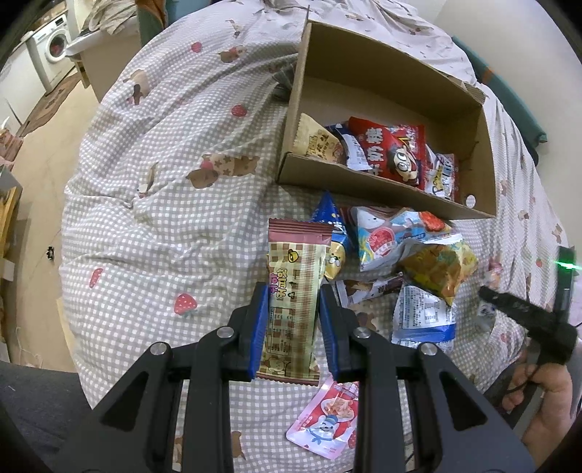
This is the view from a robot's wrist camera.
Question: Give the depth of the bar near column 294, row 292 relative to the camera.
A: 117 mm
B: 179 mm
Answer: A

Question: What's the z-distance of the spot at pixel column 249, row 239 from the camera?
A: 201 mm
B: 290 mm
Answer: A

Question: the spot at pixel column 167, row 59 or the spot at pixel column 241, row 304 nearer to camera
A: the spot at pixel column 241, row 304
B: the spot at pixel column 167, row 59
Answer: A

